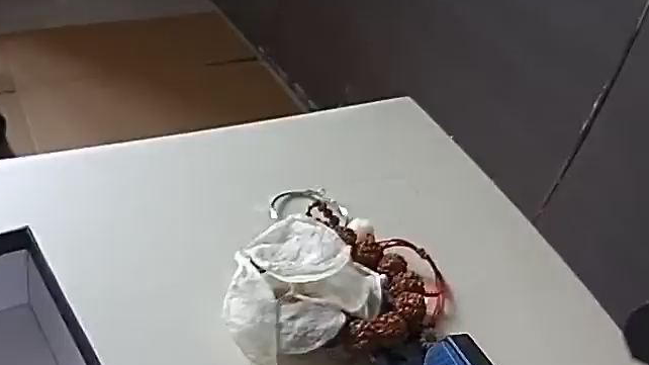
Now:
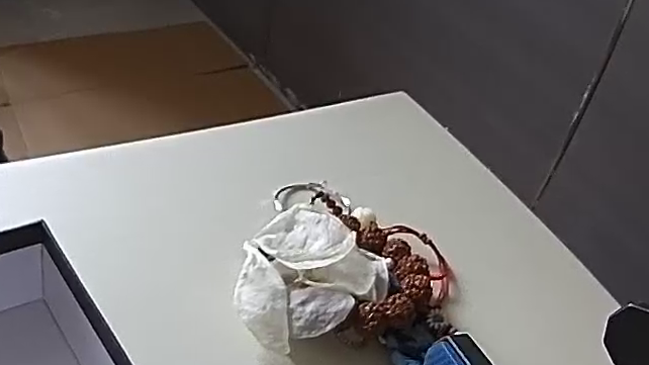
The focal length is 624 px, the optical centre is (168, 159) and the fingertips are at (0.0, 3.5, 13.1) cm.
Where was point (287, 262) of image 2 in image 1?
[278, 275]
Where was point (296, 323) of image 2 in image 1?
[285, 338]
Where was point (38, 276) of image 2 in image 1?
[23, 281]
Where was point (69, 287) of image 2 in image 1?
[51, 296]
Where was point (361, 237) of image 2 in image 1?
[356, 250]
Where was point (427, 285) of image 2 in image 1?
[421, 303]
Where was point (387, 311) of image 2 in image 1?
[379, 330]
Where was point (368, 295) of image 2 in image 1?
[360, 313]
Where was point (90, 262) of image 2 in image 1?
[73, 271]
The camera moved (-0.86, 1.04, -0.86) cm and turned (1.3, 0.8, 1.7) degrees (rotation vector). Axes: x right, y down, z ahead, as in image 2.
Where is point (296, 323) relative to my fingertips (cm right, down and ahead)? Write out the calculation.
Match in image 1: (285, 338)
Lens distortion: small
Corrected for the turn = (285, 338) rotated by (-1.3, -0.8, -1.7) degrees = (282, 349)
Disparity in y = 349 - 323 = 26 px
Pixels from centre = 349 - 159 = 190 px
Depth = (focal length · move down - pixels from centre · move ahead) / disparity = (624 · 1.04 - 190 · (-0.86)) / 26 = (648.96 - (-163.4)) / 26 = 812.36 / 26 = 31.2 cm
Right of the camera ≈ 6.7 cm
Down from the camera ≈ 8.5 cm
From the fingertips = (right, down, depth) - fingertips = (6.7, 8.5, 31.2) - (0.0, 3.5, 13.1) = (6.7, 5.0, 18.1) cm
Between the fingers? no
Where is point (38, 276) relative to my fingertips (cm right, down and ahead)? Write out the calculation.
Match in image 1: (23, 281)
Lens distortion: small
Corrected for the turn = (23, 281) rotated by (-1.3, -0.8, -1.7) degrees = (17, 301)
Disparity in y = 301 - 276 = 25 px
Pixels from centre = 301 - 159 = 142 px
Depth = (focal length · move down - pixels from centre · move ahead) / disparity = (624 · 1.04 - 142 · (-0.86)) / 25 = (648.96 - (-122.12)) / 25 = 771.08 / 25 = 30.8 cm
Right of the camera ≈ -6.6 cm
Down from the camera ≈ 5.9 cm
From the fingertips = (right, down, depth) - fingertips = (-6.6, 5.9, 30.8) - (0.0, 3.5, 13.1) = (-6.6, 2.4, 17.7) cm
Between the fingers? no
